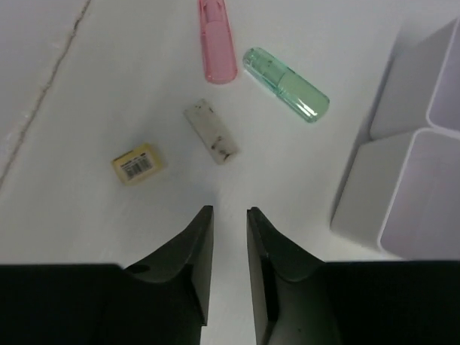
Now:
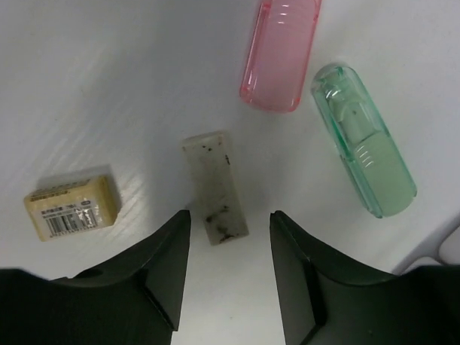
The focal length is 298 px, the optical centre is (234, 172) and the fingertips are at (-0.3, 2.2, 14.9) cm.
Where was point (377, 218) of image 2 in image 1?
[311, 121]
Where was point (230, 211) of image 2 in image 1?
[224, 138]
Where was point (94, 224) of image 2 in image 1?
[150, 167]
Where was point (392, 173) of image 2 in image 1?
[306, 92]
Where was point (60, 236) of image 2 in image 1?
[133, 178]
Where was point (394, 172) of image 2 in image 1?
[307, 91]
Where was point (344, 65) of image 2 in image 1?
[255, 47]
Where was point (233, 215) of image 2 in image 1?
[226, 141]
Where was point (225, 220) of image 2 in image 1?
[222, 145]
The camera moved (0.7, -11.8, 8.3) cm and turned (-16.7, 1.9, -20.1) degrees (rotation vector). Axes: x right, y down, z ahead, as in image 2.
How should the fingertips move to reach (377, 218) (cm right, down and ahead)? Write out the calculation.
Match in image 1: (311, 121)
Lens distortion: small
With the camera's turn undone = (311, 121) rotated by (16.7, -1.9, 20.1) degrees = (336, 59)
Shift in y = 59 - 218 = -159 px
Pixels from centre = 59 - 172 = -113 px
Depth = (focal length * move down - pixels from centre * move ahead) / shift = (298 * (-11.8) - (-113) * 8.3) / (-159) = (-3516.4 - (-937.9)) / (-159) = -2578.5 / (-159) = 16.2 cm
Right of the camera = (x - centre x) * depth / focal length = (377 - 234) * 16.2 / 298 = 7.8 cm
Down from the camera = (y - centre y) * depth / focal length = (218 - 172) * 16.2 / 298 = 2.5 cm
Offset = (right, down, depth) - fingertips = (7.8, 2.5, 16.2) - (-0.3, 2.2, 14.9) = (8.1, 0.3, 1.3) cm
Between the fingers? no
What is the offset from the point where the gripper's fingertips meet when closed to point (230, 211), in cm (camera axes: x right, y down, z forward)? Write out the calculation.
Match in image 1: (224, 138)
Lens distortion: small
With the camera's turn undone = (224, 138) rotated by (16.7, -1.9, 20.1) degrees = (242, 43)
Shift in y = 43 - 211 = -168 px
Pixels from centre = 43 - 172 = -129 px
Depth = (focal length * move down - pixels from centre * move ahead) / shift = (298 * (-11.8) - (-129) * 8.3) / (-168) = (-3516.4 - (-1070.7)) / (-168) = -2445.7 / (-168) = 14.6 cm
Right of the camera = (x - centre x) * depth / focal length = (230 - 234) * 14.6 / 298 = -0.2 cm
Down from the camera = (y - centre y) * depth / focal length = (211 - 172) * 14.6 / 298 = 1.9 cm
Offset = (right, down, depth) - fingertips = (-0.2, 1.9, 14.6) - (-0.3, 2.2, 14.9) = (0.1, -0.3, -0.3) cm
Between the fingers? yes
